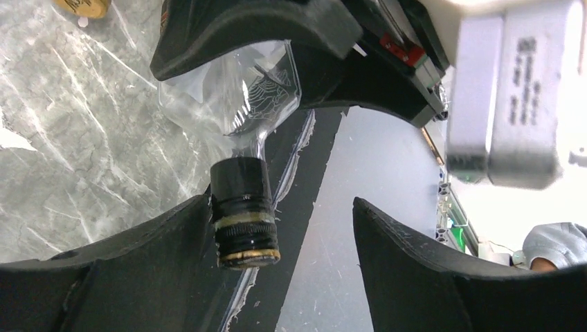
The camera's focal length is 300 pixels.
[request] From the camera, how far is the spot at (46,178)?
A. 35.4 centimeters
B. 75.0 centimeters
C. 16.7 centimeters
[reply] C. 16.7 centimeters
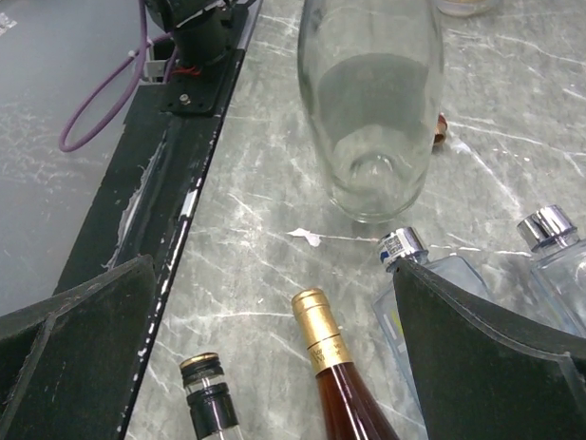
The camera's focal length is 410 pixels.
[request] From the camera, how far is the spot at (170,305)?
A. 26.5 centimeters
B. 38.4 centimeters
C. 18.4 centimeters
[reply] B. 38.4 centimeters
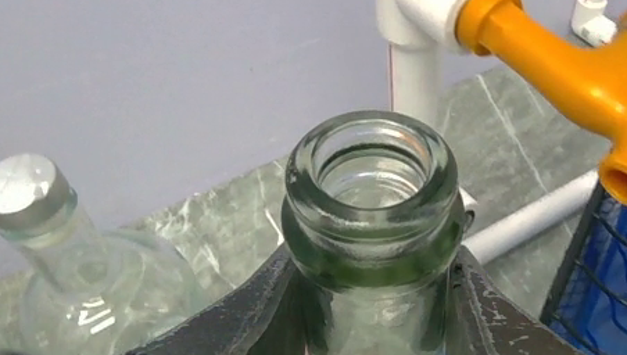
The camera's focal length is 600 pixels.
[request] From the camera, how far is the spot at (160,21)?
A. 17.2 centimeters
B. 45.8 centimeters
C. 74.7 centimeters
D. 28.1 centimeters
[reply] B. 45.8 centimeters
